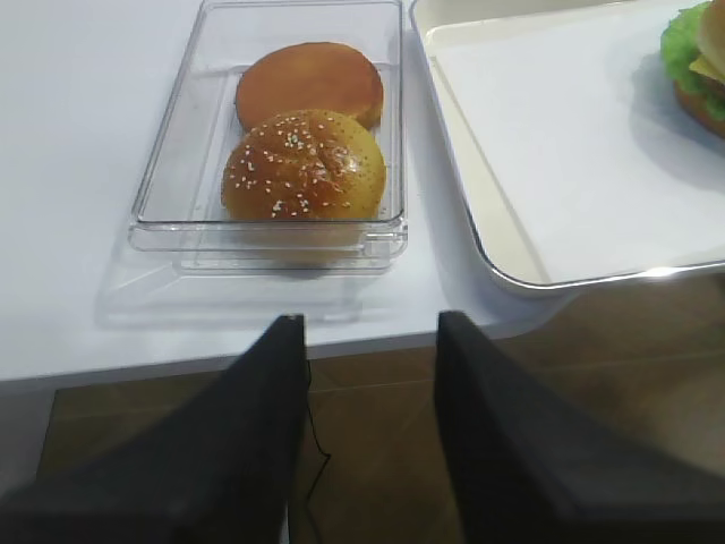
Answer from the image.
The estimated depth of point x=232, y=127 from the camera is 37.0 centimetres.
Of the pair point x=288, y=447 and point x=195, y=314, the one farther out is point x=195, y=314.
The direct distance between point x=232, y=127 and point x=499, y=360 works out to 31.3 centimetres.
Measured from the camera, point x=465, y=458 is 9.5 centimetres away.
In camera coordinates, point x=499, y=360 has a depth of 9.4 centimetres.
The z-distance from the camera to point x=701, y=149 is 33.5 centimetres.
